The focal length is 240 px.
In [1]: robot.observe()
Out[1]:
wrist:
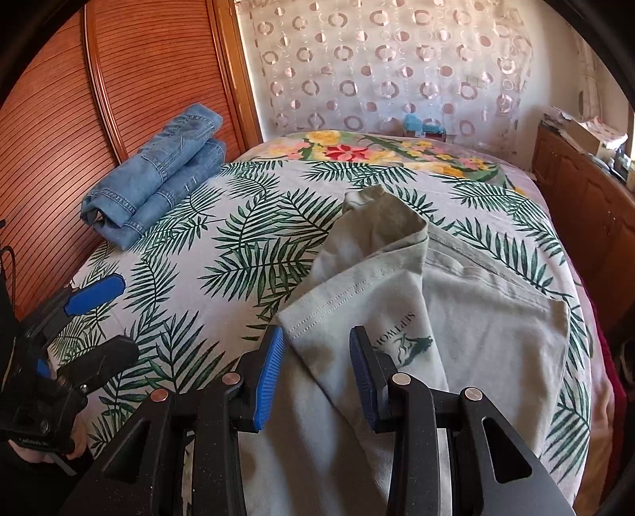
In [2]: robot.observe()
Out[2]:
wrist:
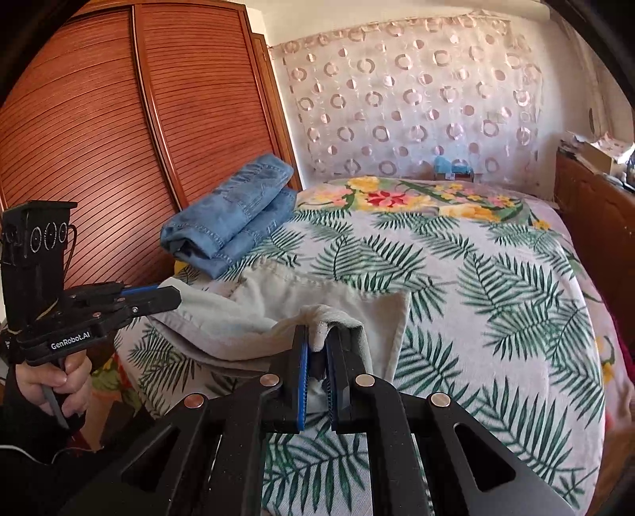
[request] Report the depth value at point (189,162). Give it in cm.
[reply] approximately 85.0 cm
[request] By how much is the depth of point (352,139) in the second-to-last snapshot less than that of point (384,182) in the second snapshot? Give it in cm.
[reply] 25.1 cm
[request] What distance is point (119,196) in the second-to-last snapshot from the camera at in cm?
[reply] approximately 25.9 cm
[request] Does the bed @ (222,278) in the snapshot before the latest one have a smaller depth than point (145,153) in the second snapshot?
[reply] yes
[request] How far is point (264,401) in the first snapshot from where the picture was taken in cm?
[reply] approximately 7.8 cm
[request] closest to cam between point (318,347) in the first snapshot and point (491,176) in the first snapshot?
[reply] point (318,347) in the first snapshot
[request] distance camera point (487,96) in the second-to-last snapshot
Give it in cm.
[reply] approximately 109.0 cm
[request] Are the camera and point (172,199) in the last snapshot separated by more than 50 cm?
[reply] yes
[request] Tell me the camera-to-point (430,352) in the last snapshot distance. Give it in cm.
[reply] approximately 21.0 cm
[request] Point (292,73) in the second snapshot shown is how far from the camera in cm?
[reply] approximately 171.7 cm
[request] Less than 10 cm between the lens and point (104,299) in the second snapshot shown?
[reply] no
